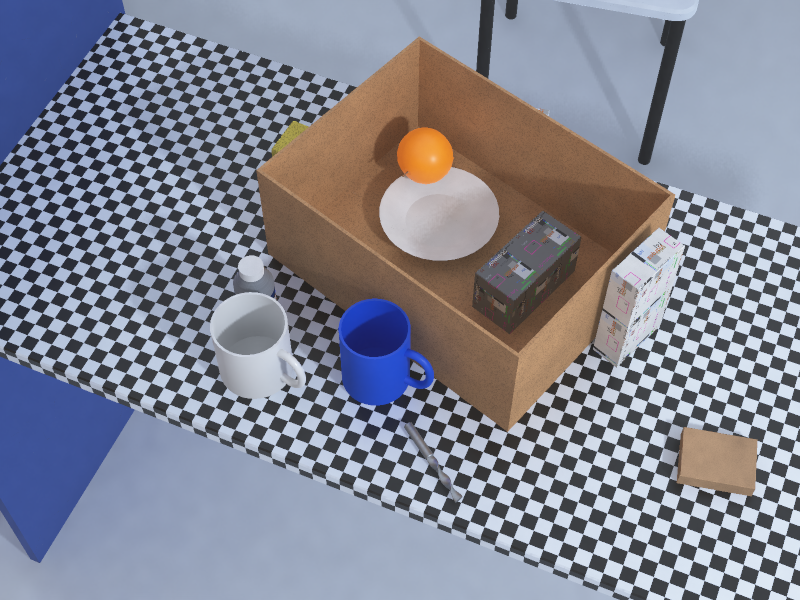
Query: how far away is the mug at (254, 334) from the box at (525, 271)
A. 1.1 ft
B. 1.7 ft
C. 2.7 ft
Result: A
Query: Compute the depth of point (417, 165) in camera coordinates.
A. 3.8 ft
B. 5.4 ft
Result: B
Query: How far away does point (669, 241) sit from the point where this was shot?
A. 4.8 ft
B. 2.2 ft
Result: A
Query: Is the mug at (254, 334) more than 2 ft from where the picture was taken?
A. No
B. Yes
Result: B
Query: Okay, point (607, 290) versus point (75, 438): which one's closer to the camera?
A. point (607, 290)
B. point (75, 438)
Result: A
